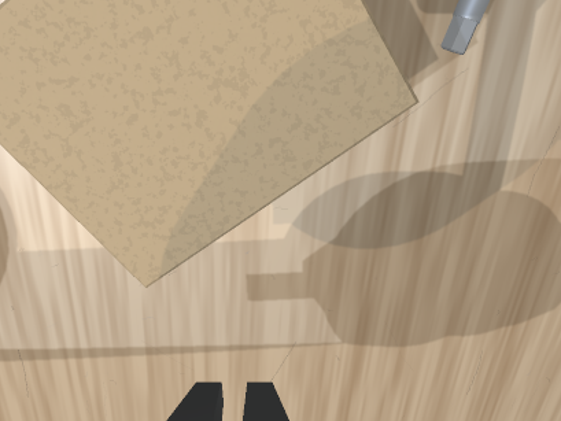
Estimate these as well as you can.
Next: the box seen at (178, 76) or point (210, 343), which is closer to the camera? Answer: Looks like the box seen at (178, 76).
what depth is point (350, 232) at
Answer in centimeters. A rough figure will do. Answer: Point (350, 232) sits about 20 cm away.
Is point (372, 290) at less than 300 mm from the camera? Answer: yes
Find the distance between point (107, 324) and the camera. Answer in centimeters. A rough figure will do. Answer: Point (107, 324) sits about 20 cm away.
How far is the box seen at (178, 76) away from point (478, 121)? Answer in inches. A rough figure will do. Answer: Roughly 5 in in a straight line.
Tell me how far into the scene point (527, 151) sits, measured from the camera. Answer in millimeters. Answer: That's 188 mm.
